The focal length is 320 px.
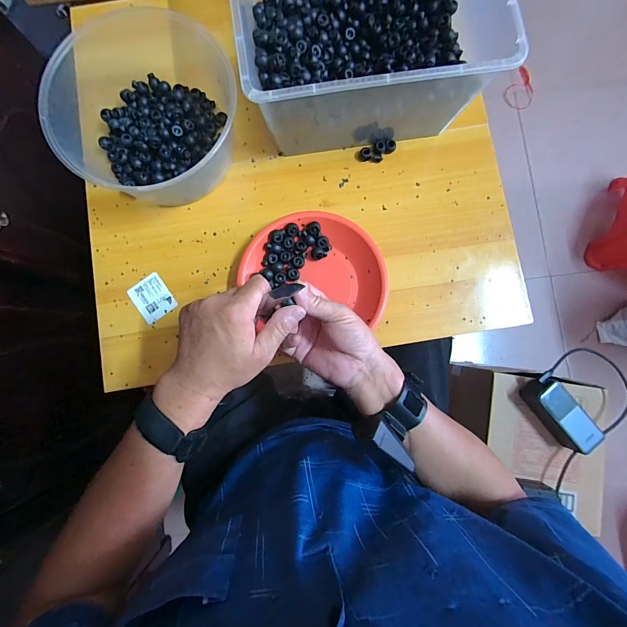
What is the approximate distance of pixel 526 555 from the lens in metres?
0.255

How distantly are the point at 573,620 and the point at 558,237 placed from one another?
3.267ft

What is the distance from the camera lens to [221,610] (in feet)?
0.704

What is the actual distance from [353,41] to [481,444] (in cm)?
54.9

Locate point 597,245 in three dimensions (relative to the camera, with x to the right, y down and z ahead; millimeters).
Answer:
(830, -199, 956)

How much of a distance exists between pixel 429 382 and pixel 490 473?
5.89 inches

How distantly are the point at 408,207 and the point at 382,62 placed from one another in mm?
192

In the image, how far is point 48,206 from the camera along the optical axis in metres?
0.525

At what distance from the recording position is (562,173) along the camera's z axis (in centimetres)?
97.1

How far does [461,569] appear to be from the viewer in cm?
23.4

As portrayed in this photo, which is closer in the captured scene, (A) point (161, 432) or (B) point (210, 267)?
(A) point (161, 432)

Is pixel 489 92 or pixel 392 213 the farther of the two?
pixel 489 92

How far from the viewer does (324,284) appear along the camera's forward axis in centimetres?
45.5

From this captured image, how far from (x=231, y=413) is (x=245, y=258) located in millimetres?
231

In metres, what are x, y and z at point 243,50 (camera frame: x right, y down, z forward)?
(-0.073, -0.273, 0.331)

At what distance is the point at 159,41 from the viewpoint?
17.34 inches

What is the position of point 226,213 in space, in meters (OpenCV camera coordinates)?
(-0.127, -0.145, 0.465)

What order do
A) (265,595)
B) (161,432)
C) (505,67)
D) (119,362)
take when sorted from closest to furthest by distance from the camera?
(265,595)
(161,432)
(505,67)
(119,362)

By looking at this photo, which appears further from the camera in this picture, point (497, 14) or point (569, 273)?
point (569, 273)

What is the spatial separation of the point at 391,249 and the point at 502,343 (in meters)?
0.661

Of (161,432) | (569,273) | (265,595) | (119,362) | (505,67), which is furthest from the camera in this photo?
(569,273)

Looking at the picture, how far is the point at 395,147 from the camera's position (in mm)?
466

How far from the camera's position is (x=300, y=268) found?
45.1 cm
